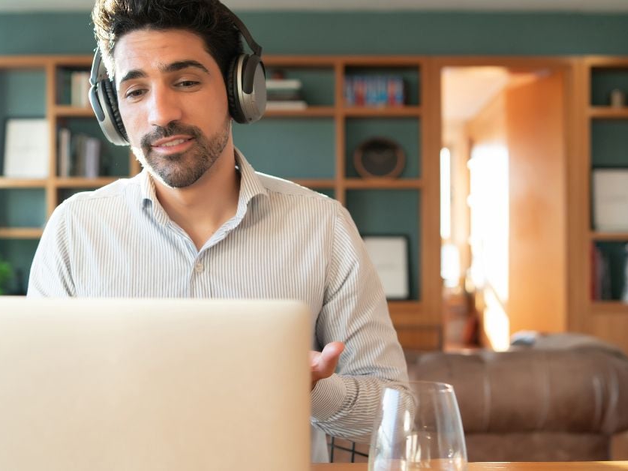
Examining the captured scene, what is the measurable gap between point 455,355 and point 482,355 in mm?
80

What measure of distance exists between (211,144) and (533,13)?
4.55m

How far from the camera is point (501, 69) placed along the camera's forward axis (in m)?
5.26

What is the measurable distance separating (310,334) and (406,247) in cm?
480

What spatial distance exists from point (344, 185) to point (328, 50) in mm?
980

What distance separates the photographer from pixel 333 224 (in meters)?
1.46

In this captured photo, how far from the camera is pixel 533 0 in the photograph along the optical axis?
201 inches

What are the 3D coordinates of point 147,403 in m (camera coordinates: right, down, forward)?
(-0.13, 0.13, 0.62)

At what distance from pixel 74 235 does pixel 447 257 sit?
893 cm

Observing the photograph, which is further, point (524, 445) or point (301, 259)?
point (524, 445)

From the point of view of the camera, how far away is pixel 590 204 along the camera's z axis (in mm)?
5302

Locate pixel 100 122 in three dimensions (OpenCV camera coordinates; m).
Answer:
(-0.42, -0.22, 1.53)

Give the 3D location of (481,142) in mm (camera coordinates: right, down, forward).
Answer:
(1847, -1024, 8634)

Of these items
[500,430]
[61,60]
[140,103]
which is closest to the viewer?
[140,103]

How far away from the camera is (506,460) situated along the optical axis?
7.43ft

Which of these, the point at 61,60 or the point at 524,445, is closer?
the point at 524,445

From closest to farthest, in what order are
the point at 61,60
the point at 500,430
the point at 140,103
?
the point at 140,103 → the point at 500,430 → the point at 61,60

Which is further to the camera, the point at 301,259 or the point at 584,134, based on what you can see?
the point at 584,134

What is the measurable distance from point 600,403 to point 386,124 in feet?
11.2

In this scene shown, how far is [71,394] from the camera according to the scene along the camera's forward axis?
2.04 feet

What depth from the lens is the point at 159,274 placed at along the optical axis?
1.40m

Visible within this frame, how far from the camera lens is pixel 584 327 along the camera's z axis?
5.16 metres

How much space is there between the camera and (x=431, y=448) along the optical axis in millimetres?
626
